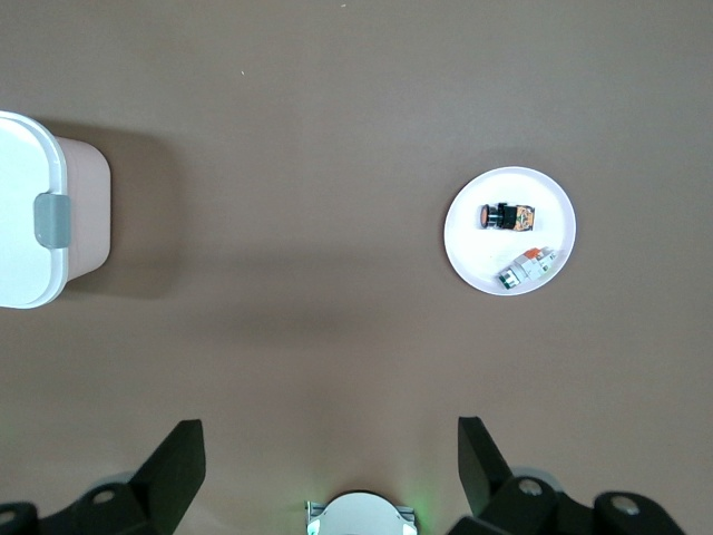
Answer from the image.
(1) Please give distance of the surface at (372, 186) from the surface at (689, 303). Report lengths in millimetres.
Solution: 498mm.
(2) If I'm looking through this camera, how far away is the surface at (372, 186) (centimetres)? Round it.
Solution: 63cm.
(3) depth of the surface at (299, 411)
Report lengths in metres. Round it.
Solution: 0.71m.
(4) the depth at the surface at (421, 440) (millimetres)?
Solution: 706mm.
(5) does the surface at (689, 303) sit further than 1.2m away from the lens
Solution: No.
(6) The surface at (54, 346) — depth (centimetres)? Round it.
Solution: 72cm.
